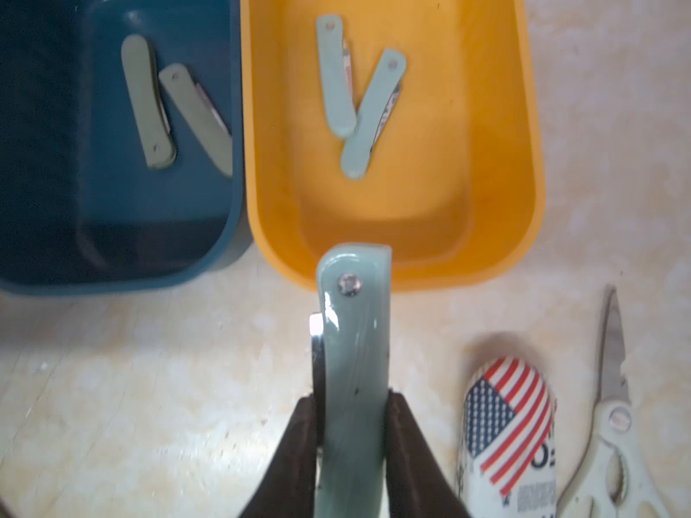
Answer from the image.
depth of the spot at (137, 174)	9.1 inches.
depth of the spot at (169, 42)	9.4 inches.
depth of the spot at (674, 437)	8.3 inches.
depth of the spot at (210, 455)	8.5 inches.
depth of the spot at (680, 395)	8.4 inches.
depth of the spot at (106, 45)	9.4 inches.
